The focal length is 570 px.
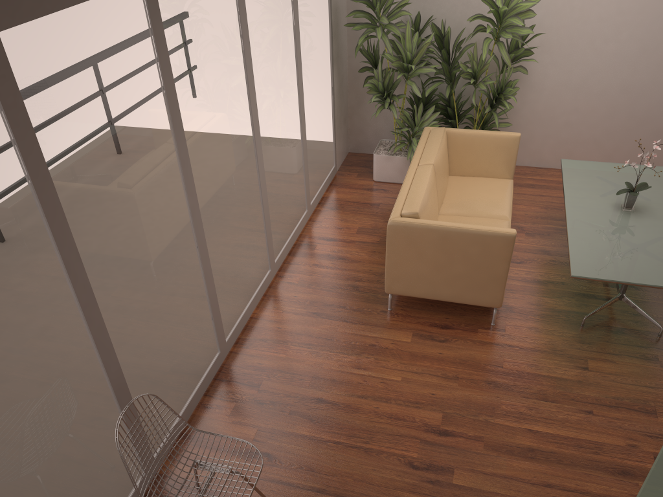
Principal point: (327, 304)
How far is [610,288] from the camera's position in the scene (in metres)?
4.56

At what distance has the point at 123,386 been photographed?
2865 millimetres

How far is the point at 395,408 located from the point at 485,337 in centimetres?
97

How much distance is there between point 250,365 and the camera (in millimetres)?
4030

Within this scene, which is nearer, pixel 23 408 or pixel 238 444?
pixel 23 408

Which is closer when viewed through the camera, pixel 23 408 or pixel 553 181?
pixel 23 408

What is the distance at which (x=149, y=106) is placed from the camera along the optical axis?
2.76 meters

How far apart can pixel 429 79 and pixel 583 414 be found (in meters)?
3.58

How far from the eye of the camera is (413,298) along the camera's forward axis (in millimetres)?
4553

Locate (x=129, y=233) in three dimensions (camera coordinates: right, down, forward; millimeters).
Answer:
(-951, -337, 2744)

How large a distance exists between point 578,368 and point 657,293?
3.92 feet

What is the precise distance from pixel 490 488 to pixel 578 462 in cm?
57

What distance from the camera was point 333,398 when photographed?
3.76m

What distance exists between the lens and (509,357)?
157 inches

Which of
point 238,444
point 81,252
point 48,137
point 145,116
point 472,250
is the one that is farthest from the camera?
point 472,250

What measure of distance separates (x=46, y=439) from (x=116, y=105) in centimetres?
147

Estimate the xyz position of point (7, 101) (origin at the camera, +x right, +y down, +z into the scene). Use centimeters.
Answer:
(-109, -69, 195)

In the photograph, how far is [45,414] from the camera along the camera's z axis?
2.36m

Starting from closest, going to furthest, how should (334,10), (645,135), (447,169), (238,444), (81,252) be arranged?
(81,252) → (238,444) → (447,169) → (334,10) → (645,135)

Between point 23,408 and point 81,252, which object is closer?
point 23,408

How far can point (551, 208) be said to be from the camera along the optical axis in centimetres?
560

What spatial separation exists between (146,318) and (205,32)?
162 centimetres

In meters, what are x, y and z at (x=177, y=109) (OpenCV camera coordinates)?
(-0.79, -1.02, 2.99)
